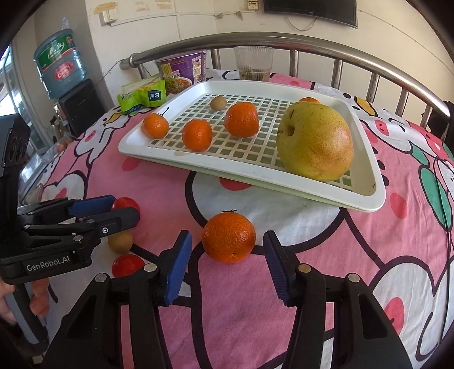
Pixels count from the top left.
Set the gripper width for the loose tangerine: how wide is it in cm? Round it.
4cm or so.
